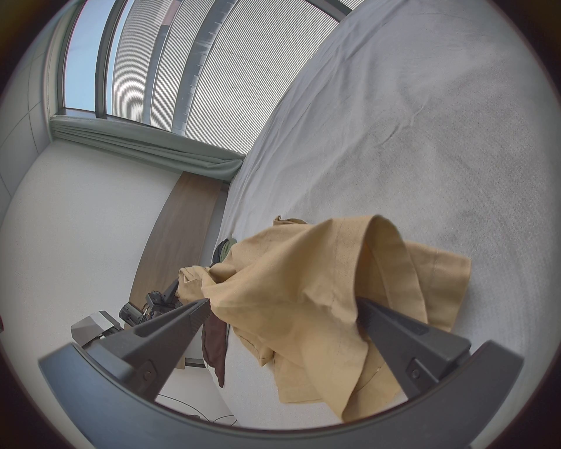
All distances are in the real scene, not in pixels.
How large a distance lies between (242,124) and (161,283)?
49.53 inches

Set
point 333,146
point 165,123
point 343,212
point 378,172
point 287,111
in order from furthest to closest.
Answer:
point 165,123 > point 287,111 > point 333,146 > point 343,212 > point 378,172

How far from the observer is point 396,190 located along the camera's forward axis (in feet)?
0.36

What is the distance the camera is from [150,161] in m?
1.07

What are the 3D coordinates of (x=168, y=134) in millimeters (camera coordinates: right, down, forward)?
(-883, -713, 912)

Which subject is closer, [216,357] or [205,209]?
[216,357]

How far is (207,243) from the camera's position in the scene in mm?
1051

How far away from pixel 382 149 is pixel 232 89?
47.00 inches

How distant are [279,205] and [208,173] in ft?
3.73

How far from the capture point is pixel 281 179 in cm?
33.9

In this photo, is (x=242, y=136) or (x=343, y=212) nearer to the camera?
(x=343, y=212)

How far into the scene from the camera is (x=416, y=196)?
0.09 metres

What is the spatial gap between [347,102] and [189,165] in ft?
4.30

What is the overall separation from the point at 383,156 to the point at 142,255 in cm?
122.6

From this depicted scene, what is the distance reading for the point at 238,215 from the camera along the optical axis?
62.7 cm

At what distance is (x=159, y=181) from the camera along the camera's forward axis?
3.589 ft

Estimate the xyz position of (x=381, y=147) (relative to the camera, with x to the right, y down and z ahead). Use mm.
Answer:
(105, -80, 129)

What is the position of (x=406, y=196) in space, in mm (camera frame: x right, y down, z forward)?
(103, -23, 100)

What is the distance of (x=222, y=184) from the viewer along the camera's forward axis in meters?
1.39

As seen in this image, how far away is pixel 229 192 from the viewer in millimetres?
1194

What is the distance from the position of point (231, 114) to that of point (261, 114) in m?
0.23

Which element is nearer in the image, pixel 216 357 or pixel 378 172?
pixel 378 172

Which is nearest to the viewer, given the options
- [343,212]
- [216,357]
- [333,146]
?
[343,212]
